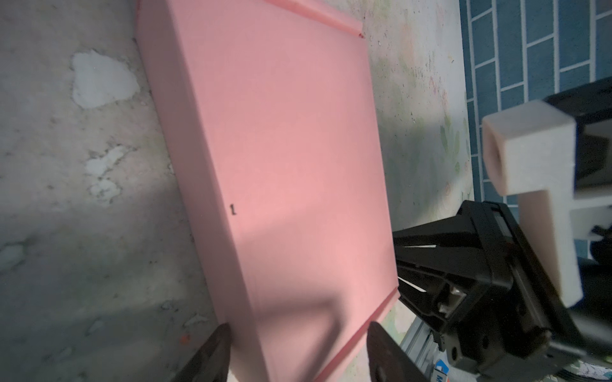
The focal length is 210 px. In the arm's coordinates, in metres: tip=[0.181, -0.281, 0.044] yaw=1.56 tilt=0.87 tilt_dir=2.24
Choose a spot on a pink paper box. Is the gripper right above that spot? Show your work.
Pink paper box: at (258, 69)
Going straight down, the gripper lands at: (295, 333)
Error right in the image ≈ -0.024 m
Error up in the image ≈ 0.098 m
Image right, in the arm's axes = (cos(yaw), sin(yaw)) = (cos(1.56), sin(1.56)) = (0.011, 1.000)
Image up, in the arm's axes = (-sin(yaw), cos(yaw)) = (-1.000, 0.011)
Move = error right × image right + error up × image up = -0.024 × (0.011, 1.000) + 0.098 × (-1.000, 0.011) = (-0.098, -0.023) m
Goal = tip + move = (0.181, -0.281) + (-0.098, -0.023) = (0.083, -0.304) m
Length of the move = √((-0.098)² + (-0.023)²) = 0.101 m
Lined up (within 0.02 m)? 0.101 ≥ 0.02, so no
